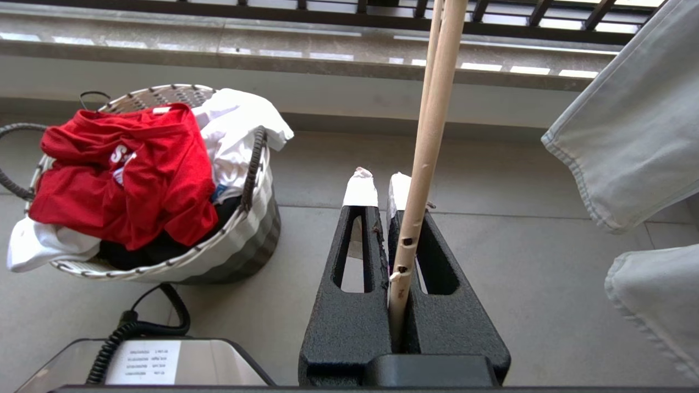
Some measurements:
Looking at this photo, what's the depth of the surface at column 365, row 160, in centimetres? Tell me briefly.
99.3 centimetres.

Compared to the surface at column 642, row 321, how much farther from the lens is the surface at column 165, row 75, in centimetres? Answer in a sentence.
The surface at column 165, row 75 sits 42.9 centimetres further back.

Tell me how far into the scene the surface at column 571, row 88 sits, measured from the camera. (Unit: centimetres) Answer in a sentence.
Its depth is about 82.8 centimetres.

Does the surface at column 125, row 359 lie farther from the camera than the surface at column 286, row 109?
No

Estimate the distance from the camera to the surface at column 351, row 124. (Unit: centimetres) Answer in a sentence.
It's roughly 98.7 centimetres from the lens.

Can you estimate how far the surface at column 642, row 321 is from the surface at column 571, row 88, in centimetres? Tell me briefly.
Estimated: 60.2 centimetres.

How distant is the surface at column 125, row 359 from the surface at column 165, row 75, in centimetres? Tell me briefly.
62.1 centimetres

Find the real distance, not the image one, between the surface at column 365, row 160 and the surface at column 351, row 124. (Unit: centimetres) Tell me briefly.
Best guess: 10.6 centimetres.

